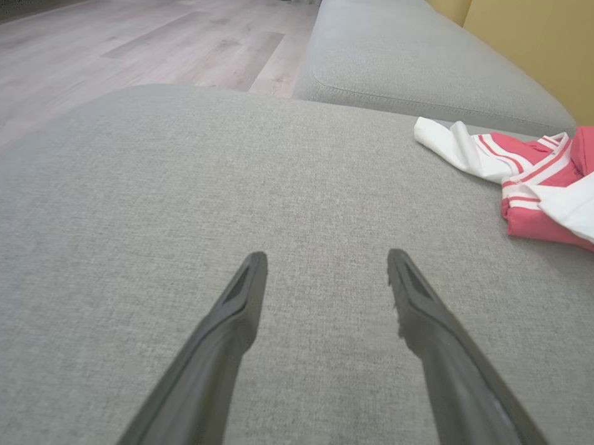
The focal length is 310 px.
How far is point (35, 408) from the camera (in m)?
0.118
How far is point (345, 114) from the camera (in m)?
0.346
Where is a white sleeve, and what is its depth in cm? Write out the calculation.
Location: (452, 144)
Endpoints: (452, 165), (471, 137)
Apparent size = sqrt((471 - 452)**2 + (165 - 137)**2) = 34 px
True size ~ 2.8 cm
Depth = focal length * true size / apparent size = 310 * 2.8 / 34 = 25.5 cm
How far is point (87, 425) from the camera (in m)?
0.117
